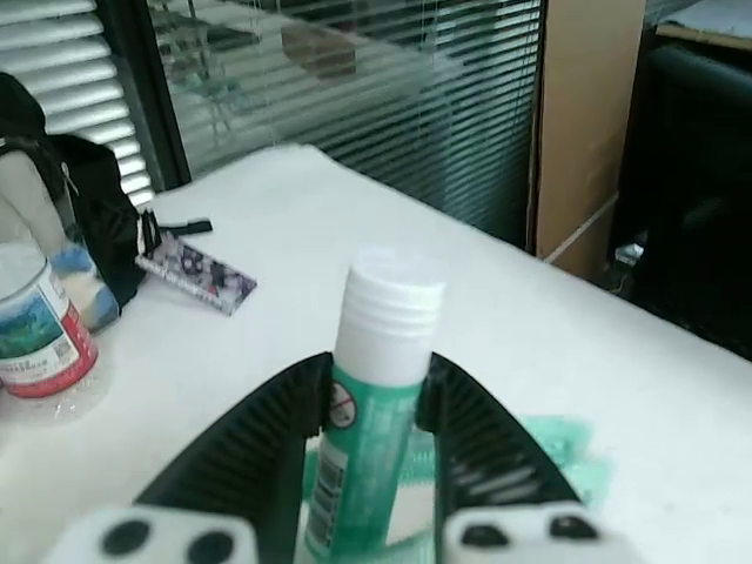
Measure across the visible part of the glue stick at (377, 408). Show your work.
Real size ~ 2.0 cm
Edges: (332, 400), (413, 416)
Size in the image = sqrt((413 - 332)**2 + (416 - 400)**2) = 83 px
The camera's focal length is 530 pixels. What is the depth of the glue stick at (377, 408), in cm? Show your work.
Distance = focal length * real size / size in the image = 530 * 2.0 / 83 = 12.8 cm
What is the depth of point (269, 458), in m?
0.097
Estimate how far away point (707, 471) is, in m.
0.356
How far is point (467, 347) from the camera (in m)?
0.451
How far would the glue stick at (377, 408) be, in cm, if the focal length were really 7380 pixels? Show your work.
Distance = focal length * real size / size in the image = 7380 * 2.0 / 83 = 177.8 cm
